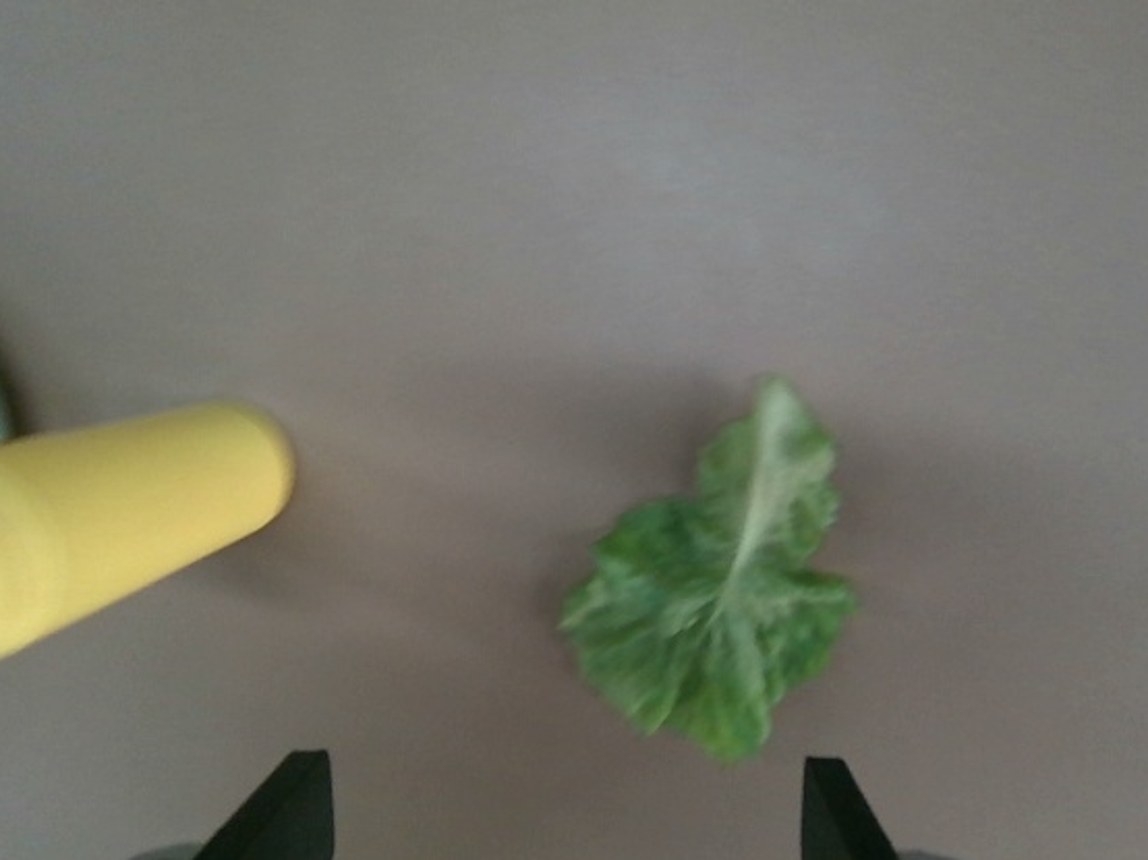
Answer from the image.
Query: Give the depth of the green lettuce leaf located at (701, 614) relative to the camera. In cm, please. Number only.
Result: 35
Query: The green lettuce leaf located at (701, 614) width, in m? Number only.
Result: 0.14
